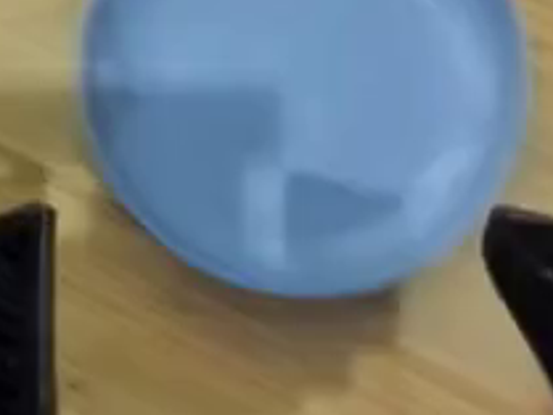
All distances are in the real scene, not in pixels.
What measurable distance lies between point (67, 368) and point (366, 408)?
12.6cm

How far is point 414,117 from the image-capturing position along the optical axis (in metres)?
0.427

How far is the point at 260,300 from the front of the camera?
41.7 centimetres

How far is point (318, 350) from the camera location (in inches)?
16.54

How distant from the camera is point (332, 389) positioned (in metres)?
0.420

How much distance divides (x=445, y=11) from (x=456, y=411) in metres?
0.167

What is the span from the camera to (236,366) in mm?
412

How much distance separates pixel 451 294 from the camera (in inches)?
17.07

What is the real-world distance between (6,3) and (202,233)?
130 mm

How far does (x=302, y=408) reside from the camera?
417mm

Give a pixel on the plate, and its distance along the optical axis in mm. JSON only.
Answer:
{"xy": [305, 70], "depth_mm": 420}

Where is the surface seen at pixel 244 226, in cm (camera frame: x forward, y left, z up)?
(40.9, 1.4, -0.8)

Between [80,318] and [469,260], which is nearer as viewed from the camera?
[80,318]

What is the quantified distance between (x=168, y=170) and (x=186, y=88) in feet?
0.119

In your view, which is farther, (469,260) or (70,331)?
(469,260)

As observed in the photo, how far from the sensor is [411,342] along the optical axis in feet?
1.406

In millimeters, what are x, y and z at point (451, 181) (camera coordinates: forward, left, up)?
(424, -69, 11)
